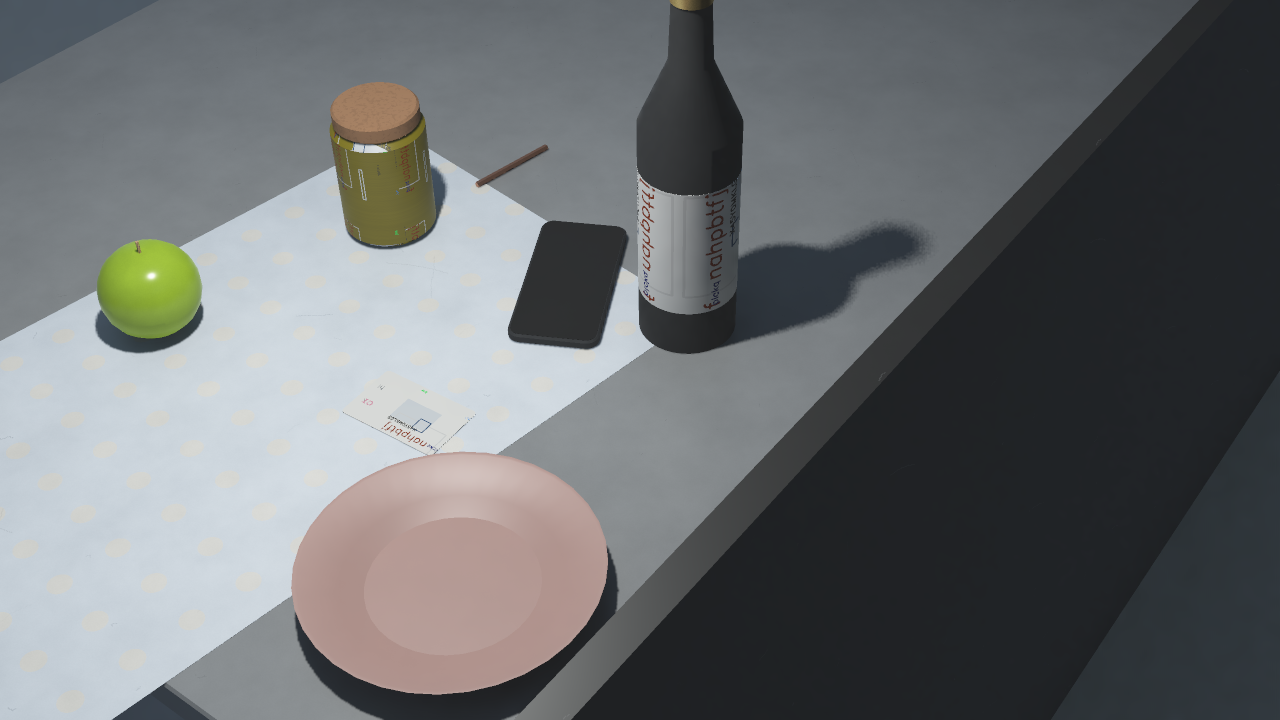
1. Please report the distance between the lens and the phone at (568, 285). Measure in mm.
1269
2. Please report the distance between the lens and the card at (409, 412). Measure in mm.
1173
3. Please report the distance between the lens and the plate at (449, 573). Measure in mm.
1054
4. Please report the distance between the lens and point (970, 407). Measure in mm.
1006
5. Please report the distance between the lens and the jar at (382, 163). Measure in mm.
1259
6. Please report the distance between the lens and point (526, 435). Measure in mm.
1155
7. In this picture, how far from the camera is point (448, 229)? Measure in mm.
1339
8. What's farther from the viewpoint: point (350, 625) or point (629, 186)?
point (629, 186)
